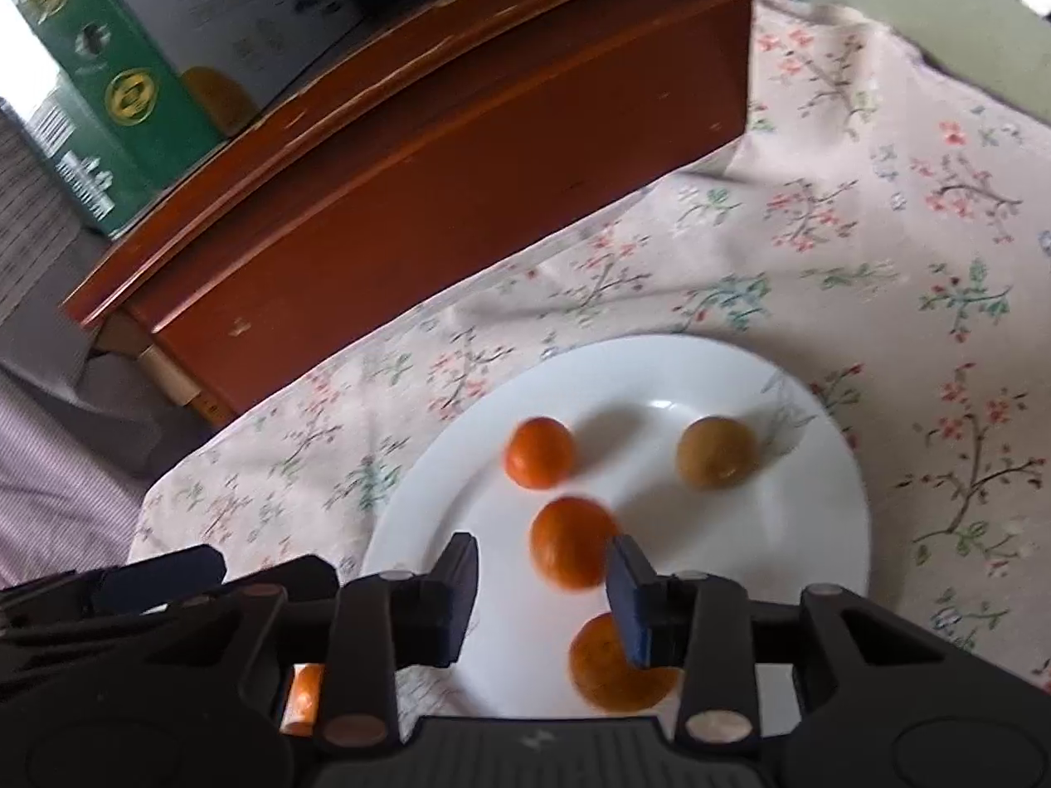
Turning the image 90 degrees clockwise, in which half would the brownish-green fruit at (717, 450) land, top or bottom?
Bottom.
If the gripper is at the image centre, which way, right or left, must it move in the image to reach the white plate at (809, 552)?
Right.
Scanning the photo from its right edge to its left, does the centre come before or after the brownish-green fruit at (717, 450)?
After.
